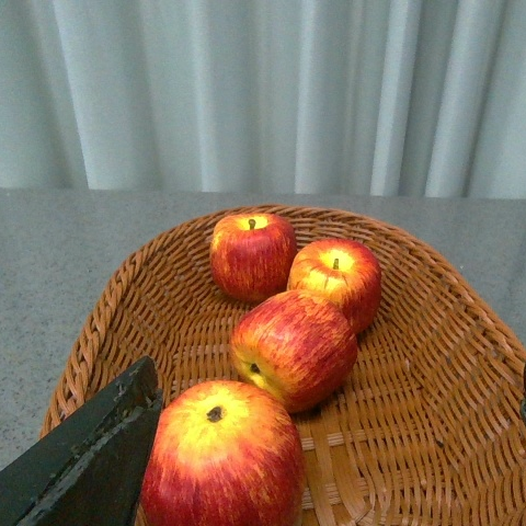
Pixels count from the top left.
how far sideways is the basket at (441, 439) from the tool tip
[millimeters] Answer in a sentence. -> The side-to-side move that centers the gripper on the basket at (441, 439) is 75 mm to the right.
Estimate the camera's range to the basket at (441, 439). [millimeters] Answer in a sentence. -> In camera coordinates, the basket at (441, 439) has a depth of 247 mm.
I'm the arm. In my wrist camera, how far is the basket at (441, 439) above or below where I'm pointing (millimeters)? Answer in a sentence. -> Viewed through the wrist-mounted camera, the basket at (441, 439) is displaced vertically from the gripper's boresight by 138 mm down.
